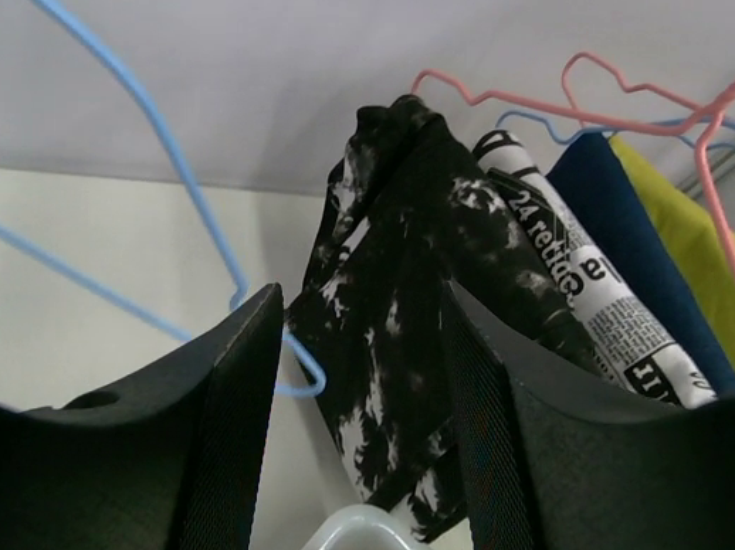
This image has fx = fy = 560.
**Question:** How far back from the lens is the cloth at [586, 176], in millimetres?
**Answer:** 426 mm.

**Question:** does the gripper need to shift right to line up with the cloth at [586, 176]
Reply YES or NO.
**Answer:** YES.

